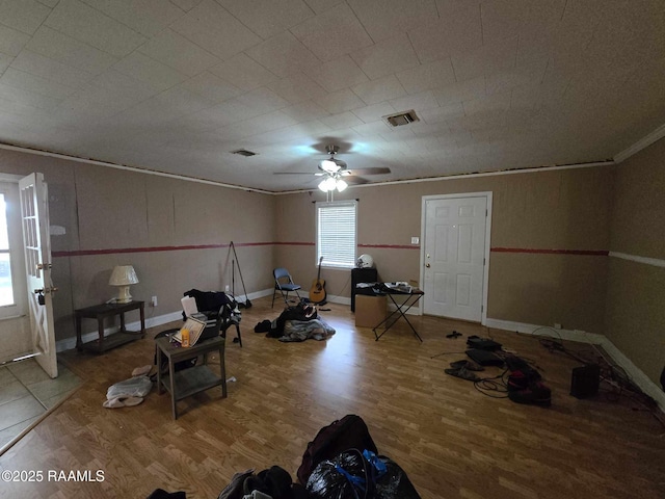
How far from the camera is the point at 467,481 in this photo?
162 cm

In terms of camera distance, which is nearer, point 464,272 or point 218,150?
point 218,150

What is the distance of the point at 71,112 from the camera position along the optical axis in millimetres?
2152

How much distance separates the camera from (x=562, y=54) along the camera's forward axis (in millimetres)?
1397

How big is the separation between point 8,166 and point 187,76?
2.95 metres

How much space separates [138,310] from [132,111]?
10.2ft

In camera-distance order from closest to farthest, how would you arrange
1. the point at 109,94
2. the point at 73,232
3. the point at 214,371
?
the point at 109,94
the point at 214,371
the point at 73,232

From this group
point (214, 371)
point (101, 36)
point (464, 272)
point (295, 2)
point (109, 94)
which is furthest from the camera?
point (464, 272)

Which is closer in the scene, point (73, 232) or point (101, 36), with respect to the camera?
point (101, 36)

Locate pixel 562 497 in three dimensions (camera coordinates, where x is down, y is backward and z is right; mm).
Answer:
(1414, -1523, 1314)

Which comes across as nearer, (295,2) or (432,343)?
(295,2)

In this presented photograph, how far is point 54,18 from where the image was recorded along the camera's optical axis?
119 centimetres

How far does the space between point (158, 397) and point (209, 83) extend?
2636 millimetres

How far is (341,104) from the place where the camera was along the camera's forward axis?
1986 mm

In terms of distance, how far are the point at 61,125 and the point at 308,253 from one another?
4319 mm

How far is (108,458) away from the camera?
175 centimetres

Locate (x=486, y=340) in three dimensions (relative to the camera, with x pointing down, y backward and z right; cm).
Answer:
(122, -358, 207)

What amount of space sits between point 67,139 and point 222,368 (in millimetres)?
2867

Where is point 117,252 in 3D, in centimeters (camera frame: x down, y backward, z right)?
(4, -382, -307)

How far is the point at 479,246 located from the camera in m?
4.34

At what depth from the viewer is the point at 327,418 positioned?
7.09ft

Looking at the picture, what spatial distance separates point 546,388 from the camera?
7.88 feet

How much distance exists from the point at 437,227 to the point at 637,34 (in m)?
3.47
